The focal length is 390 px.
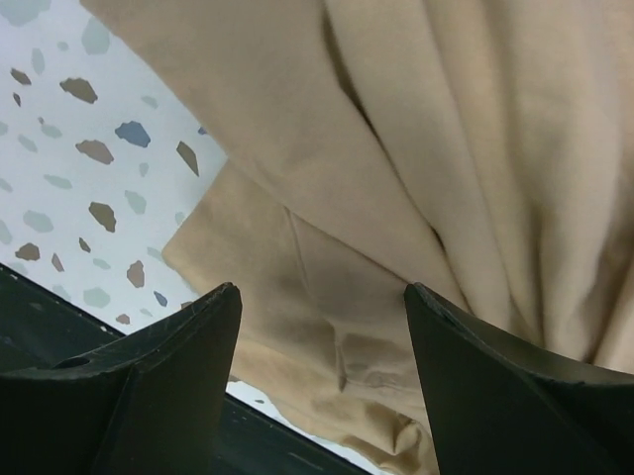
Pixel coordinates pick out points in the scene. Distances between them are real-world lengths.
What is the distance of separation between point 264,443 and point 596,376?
281 mm

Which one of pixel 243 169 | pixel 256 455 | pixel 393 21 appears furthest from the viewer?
pixel 256 455

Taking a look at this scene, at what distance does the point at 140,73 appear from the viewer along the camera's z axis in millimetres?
183

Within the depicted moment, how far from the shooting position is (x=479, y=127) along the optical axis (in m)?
0.145

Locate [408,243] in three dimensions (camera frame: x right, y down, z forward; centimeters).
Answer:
(3.4, 0.0, 15.9)

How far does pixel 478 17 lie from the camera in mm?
128

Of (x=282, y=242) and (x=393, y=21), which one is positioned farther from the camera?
(x=282, y=242)

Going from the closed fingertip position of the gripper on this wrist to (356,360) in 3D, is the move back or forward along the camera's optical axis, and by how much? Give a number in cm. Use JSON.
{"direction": "forward", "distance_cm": 2.3}

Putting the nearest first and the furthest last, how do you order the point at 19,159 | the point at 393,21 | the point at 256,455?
the point at 393,21 < the point at 19,159 < the point at 256,455

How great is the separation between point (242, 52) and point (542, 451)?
0.494 ft

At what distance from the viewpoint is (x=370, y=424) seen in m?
0.217

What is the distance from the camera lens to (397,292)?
0.165m

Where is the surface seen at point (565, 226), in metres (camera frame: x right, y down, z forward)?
(0.086, -0.006, 0.138)

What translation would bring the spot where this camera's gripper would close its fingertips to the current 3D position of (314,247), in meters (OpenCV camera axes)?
(-0.003, -0.016, 0.012)

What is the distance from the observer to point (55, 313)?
0.266m

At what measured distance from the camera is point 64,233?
0.235 meters

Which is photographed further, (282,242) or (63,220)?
(63,220)

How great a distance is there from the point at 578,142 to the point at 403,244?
0.069m

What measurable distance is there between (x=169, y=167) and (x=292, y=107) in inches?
3.57

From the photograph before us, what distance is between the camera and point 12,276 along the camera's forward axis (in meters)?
0.257

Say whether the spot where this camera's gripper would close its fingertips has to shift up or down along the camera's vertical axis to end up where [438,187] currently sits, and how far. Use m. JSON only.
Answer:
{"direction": "up", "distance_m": 0.039}

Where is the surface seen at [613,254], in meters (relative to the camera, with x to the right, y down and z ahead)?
(0.121, 0.005, 0.161)

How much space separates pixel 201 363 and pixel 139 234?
149mm

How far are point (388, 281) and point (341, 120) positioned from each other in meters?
0.068

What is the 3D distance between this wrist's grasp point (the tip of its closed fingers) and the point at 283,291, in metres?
0.034

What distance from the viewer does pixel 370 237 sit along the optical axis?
157 mm
